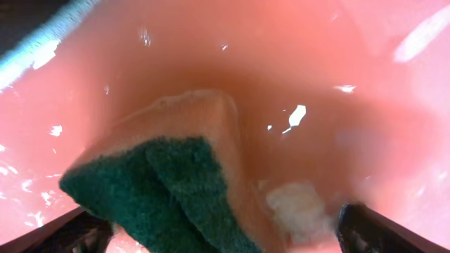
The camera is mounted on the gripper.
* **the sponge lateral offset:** 2cm to the left.
